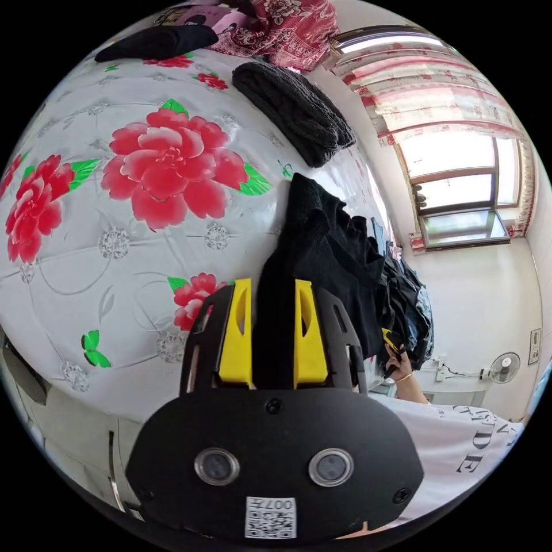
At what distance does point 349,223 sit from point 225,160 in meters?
0.462

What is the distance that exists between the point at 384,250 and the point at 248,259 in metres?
1.214

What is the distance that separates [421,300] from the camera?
0.838 metres

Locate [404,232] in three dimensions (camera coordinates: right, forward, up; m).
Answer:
(2.092, 2.116, 0.782)

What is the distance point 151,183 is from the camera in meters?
0.144

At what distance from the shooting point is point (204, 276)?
0.194 meters

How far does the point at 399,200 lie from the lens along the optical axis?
170.4 cm

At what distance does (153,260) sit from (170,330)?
0.081 m

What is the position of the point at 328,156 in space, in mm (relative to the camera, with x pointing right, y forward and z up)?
(150, 385, 368)

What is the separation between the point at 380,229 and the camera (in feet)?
3.478

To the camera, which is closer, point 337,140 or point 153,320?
point 153,320

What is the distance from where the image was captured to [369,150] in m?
1.319

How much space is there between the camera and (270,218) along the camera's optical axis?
0.927 feet

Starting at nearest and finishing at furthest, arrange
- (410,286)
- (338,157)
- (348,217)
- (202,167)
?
1. (202,167)
2. (348,217)
3. (338,157)
4. (410,286)

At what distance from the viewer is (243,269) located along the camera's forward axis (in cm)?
23.6

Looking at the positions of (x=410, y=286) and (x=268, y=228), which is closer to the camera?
(x=268, y=228)

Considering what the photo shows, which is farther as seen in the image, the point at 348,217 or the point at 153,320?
the point at 348,217

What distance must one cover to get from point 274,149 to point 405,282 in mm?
1175

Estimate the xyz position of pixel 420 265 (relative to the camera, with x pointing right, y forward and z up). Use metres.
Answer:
(2.328, 2.028, 0.231)

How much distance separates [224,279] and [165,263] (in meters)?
0.080

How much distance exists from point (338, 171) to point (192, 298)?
2.529ft

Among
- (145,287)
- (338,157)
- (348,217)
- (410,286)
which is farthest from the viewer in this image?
(410,286)

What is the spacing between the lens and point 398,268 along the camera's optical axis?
104.9cm
